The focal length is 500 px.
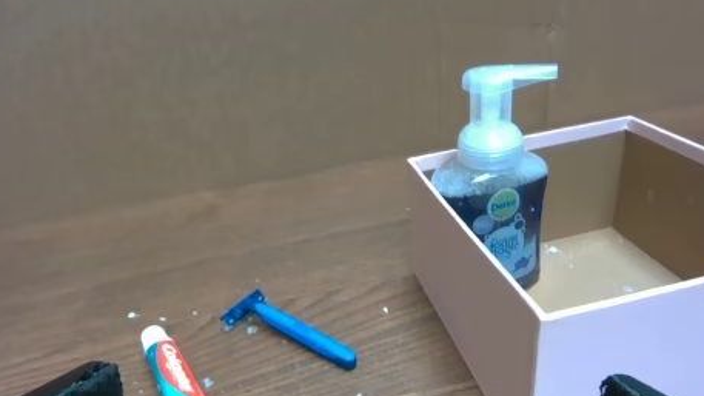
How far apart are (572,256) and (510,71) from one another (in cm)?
18.2

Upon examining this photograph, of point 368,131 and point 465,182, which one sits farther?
point 368,131

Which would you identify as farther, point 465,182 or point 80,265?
point 80,265

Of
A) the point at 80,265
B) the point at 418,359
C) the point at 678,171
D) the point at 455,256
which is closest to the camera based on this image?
the point at 455,256

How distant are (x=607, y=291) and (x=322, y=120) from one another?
366 millimetres

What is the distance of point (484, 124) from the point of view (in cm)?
32.3

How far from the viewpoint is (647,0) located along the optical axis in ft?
2.028

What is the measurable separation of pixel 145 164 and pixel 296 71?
206 millimetres

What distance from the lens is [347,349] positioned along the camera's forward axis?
331mm

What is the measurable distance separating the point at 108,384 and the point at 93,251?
47.4 cm

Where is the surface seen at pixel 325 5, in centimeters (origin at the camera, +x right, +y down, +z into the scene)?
(-2.8, -20.8, 54.8)

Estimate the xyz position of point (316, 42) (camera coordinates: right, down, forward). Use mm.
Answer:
(-39, -173, 563)

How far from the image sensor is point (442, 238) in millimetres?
317

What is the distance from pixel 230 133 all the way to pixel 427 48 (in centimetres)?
25.1

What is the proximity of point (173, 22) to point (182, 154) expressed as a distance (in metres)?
0.147

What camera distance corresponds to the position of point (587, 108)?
0.669 meters

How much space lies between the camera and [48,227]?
0.574 meters

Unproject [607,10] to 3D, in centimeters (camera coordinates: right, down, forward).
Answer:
(31.3, -23.0, 61.3)

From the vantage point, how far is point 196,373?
0.341 metres

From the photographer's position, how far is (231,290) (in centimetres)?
42.4

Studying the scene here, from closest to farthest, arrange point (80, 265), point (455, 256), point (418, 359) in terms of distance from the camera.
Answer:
point (455, 256)
point (418, 359)
point (80, 265)

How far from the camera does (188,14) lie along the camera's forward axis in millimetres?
526

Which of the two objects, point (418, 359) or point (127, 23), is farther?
point (127, 23)
